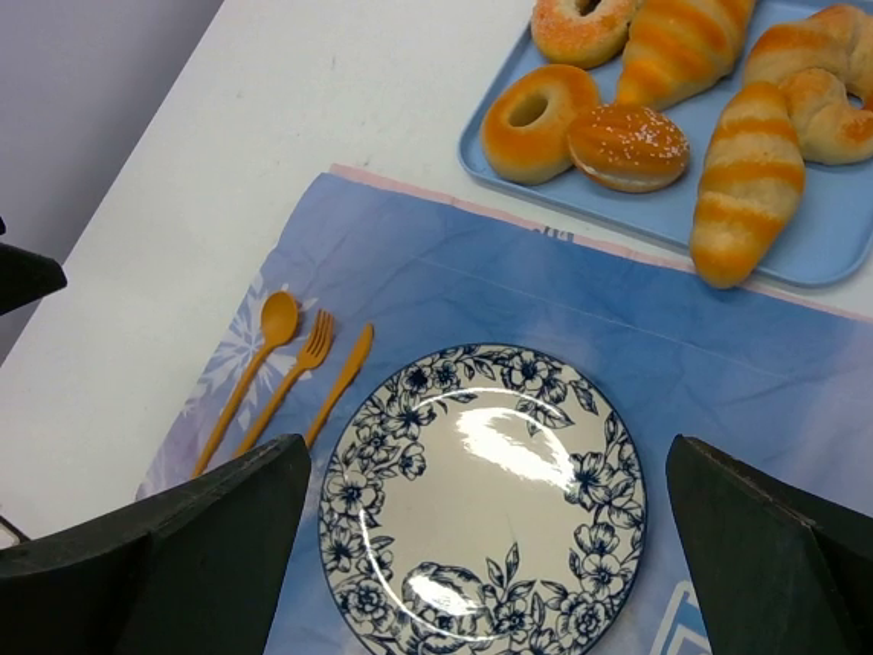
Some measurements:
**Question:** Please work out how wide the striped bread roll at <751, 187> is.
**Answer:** Approximately 2.3 inches.

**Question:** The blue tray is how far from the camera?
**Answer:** Somewhere near 15.1 inches.

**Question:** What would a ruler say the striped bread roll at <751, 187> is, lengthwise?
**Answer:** I'd say 5.1 inches.

